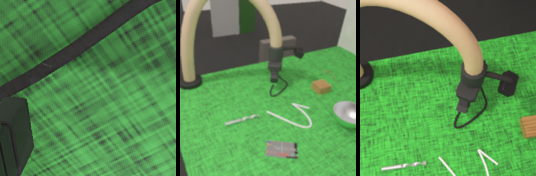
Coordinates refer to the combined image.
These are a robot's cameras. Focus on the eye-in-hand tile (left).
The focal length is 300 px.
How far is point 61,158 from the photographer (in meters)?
0.171

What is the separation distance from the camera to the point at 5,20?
137 millimetres

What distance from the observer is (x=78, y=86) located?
147mm

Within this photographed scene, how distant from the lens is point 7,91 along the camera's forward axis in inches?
5.80

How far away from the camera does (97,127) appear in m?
0.157

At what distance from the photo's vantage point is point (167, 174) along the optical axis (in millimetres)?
165

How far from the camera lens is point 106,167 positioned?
0.557 feet
